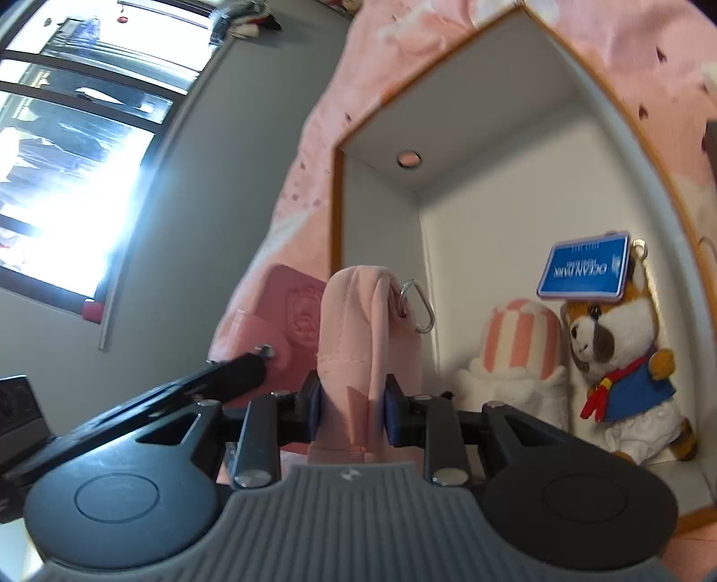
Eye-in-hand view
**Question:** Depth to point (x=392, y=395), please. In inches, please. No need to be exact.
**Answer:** The depth is 4 in.

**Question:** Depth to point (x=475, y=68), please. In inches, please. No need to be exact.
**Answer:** The depth is 8 in.

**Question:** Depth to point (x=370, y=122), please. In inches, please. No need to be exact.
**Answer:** The depth is 10 in.

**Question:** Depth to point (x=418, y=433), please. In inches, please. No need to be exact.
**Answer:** The depth is 4 in.

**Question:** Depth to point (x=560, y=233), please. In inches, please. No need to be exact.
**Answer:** The depth is 9 in.

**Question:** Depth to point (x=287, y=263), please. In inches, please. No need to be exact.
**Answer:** The depth is 14 in.

